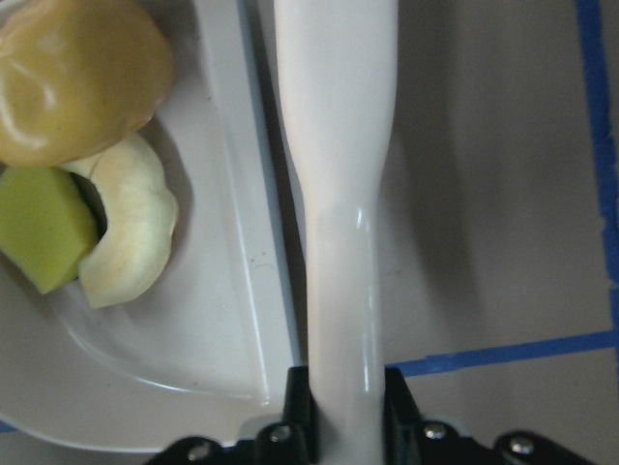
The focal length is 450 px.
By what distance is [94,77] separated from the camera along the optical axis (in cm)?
18.7

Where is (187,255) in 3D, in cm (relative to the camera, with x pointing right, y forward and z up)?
(-7.1, 25.9, -1.2)

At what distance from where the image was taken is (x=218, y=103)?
0.233 metres

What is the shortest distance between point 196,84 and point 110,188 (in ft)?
0.233

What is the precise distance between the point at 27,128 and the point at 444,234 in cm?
20.5

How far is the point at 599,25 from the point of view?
0.696 feet

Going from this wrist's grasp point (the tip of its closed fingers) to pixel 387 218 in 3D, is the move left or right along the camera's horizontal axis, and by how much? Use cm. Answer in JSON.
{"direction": "right", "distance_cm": 3.0}

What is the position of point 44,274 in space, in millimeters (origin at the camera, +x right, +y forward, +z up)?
(-152, 256, -23)

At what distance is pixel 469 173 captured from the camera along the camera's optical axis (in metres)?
0.235

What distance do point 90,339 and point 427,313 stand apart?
209 mm

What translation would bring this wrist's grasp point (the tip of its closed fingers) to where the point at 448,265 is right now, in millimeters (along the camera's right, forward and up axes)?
(64, 87, 40)

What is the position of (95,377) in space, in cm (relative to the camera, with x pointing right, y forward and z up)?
(-13.6, 28.4, -9.1)

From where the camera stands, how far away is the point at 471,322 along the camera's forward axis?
0.253 meters

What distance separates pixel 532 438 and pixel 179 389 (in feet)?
0.744

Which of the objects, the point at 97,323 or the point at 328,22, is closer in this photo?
the point at 328,22

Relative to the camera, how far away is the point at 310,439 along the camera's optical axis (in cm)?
12.8

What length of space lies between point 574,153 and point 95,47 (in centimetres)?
23.0

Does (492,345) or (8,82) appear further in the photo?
(492,345)

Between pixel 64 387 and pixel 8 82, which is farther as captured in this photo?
pixel 64 387

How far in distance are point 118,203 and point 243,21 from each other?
114mm

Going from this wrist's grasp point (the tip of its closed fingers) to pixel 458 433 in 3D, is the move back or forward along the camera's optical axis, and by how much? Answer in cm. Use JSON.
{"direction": "back", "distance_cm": 4.7}

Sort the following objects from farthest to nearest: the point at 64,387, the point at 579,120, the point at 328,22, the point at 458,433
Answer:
the point at 64,387 → the point at 579,120 → the point at 328,22 → the point at 458,433

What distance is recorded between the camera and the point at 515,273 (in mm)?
244

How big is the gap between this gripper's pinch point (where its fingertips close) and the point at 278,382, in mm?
109

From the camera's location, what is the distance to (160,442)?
26.1 cm

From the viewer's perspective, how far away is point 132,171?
23.5cm

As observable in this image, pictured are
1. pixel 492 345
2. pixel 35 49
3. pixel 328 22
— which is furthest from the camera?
pixel 492 345
